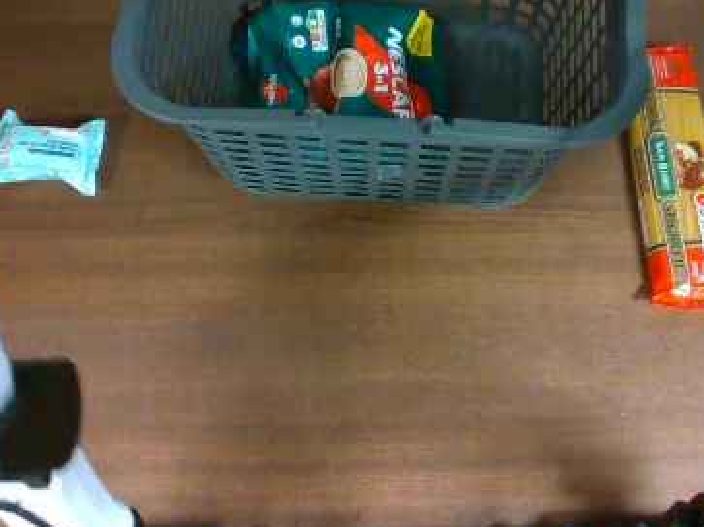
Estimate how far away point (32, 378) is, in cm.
48.8
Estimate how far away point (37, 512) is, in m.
0.552
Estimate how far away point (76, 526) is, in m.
0.588
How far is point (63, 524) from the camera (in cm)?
57.3
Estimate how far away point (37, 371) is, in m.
0.494
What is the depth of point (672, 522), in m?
0.717
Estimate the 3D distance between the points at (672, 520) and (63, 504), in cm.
47.5
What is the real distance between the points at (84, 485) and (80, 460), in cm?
2.0
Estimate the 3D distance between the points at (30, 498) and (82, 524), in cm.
8.0
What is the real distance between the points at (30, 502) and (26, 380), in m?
0.099
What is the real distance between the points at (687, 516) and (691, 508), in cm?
0.9
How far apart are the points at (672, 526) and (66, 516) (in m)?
0.467
